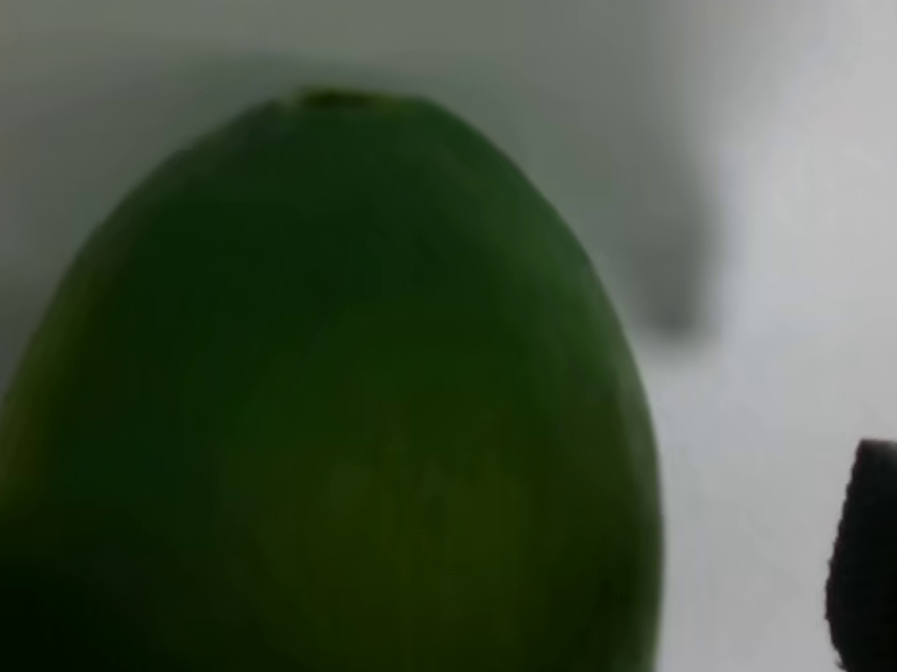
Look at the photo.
Tell me the gap between the fingertips and the lime at [311, 430]. roughly 2.8 centimetres
